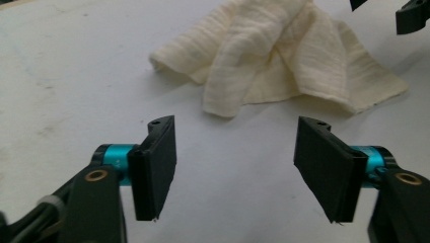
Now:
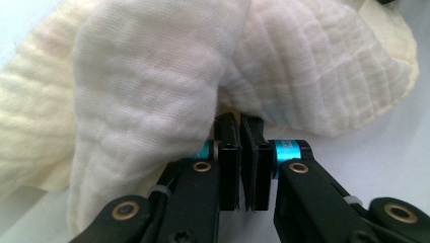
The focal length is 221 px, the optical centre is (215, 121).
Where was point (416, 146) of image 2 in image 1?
[394, 106]
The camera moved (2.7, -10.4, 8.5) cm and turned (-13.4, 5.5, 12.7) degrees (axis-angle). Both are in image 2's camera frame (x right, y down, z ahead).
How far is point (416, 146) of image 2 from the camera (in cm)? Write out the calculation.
In image 1: (394, 106)
Lens distortion: small
Corrected for the turn = (394, 106) rotated by (13.4, -5.5, -12.7) degrees = (358, 18)
Disparity in y = 18 - 146 = -128 px
Pixels from centre = 18 - 121 = -103 px
Depth = (focal length · move down - pixels from centre · move ahead) / disparity = (221 · (-10.4) - (-103) · 8.5) / (-128) = (-2298.4 - (-875.5)) / (-128) = -1422.9 / (-128) = 11.1 cm
